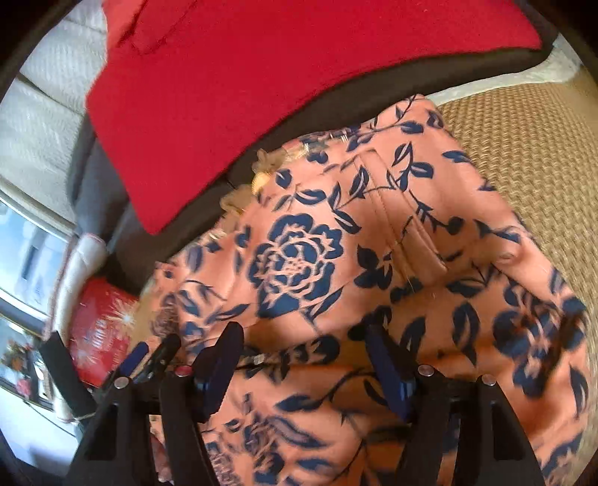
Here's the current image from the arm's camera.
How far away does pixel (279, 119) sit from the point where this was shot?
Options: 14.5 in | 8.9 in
8.9 in
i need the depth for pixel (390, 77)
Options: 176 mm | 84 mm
176 mm
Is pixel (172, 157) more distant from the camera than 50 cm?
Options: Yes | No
No
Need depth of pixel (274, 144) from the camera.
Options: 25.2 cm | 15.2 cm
25.2 cm
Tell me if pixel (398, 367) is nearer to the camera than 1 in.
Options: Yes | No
No
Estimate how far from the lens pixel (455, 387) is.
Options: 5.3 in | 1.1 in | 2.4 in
2.4 in
